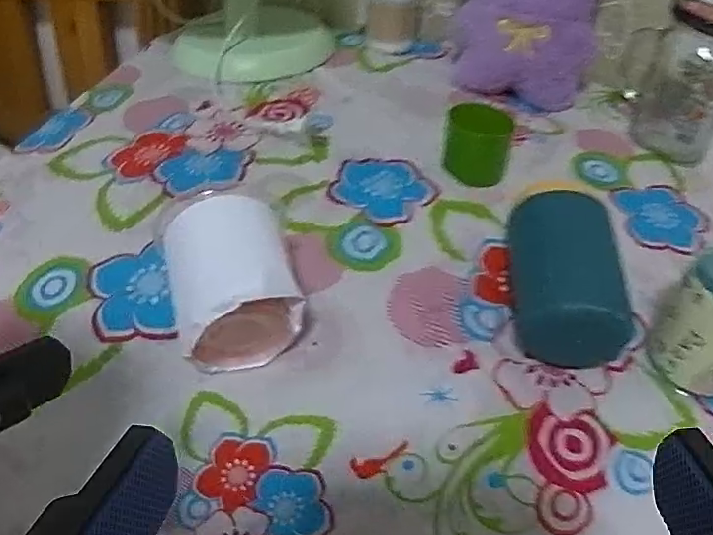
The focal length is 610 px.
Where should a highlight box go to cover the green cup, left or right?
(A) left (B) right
B
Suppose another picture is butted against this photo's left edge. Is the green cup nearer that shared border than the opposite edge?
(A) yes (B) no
B
